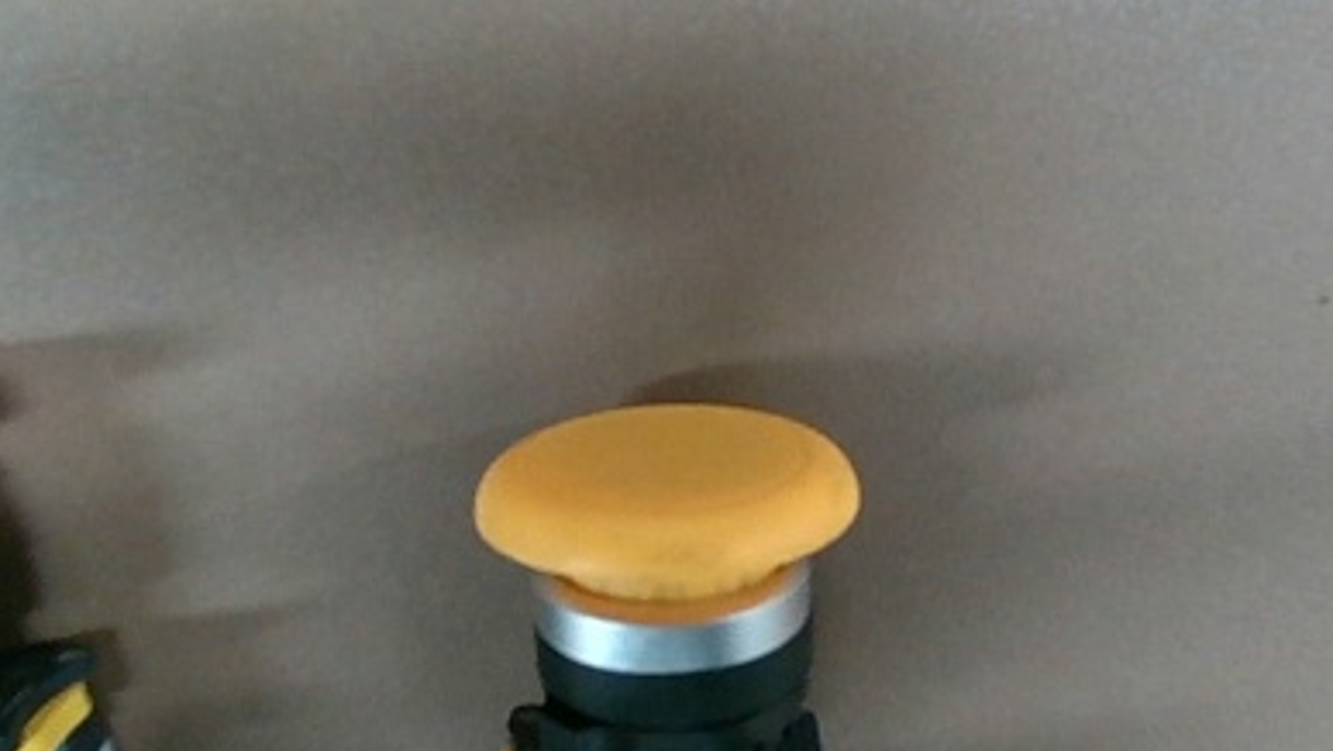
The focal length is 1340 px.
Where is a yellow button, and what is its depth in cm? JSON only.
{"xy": [638, 501], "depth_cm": 13.0}
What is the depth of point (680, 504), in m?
0.13
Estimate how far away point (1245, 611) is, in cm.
16.8
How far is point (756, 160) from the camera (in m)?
0.15
